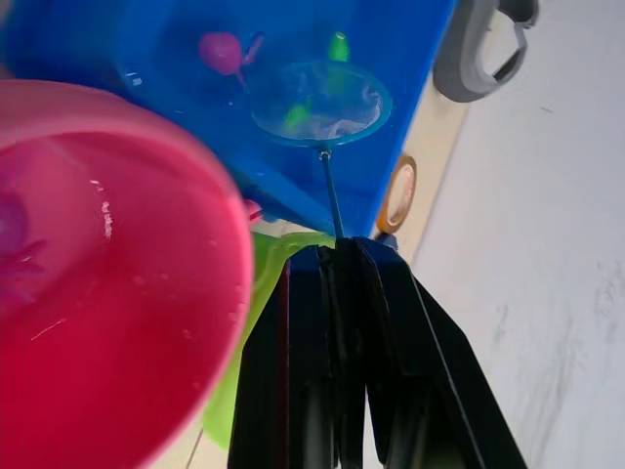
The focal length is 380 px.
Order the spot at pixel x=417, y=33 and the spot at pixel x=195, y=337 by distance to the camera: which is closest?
the spot at pixel x=195, y=337
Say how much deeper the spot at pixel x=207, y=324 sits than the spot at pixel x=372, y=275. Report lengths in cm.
8 centimetres
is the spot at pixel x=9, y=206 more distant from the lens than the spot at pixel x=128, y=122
yes
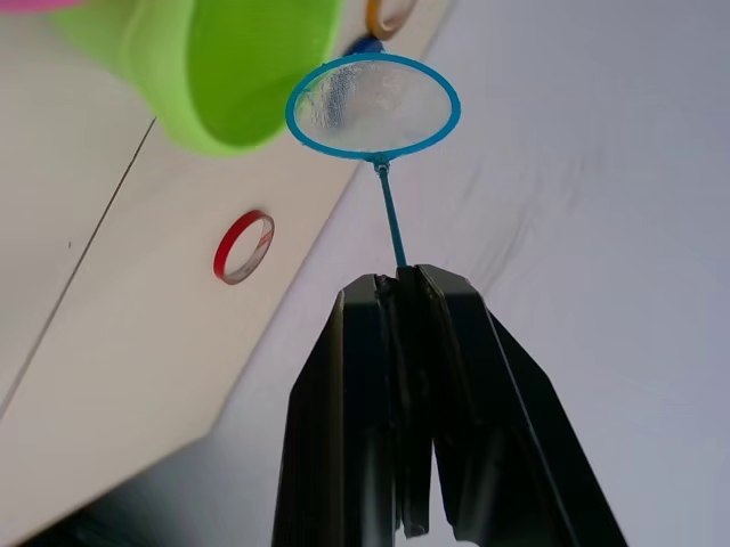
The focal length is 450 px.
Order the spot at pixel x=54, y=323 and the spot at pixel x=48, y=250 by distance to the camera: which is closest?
the spot at pixel x=48, y=250
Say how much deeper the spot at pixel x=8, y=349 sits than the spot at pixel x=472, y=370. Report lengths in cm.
22 centimetres
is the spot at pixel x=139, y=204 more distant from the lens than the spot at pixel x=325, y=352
yes
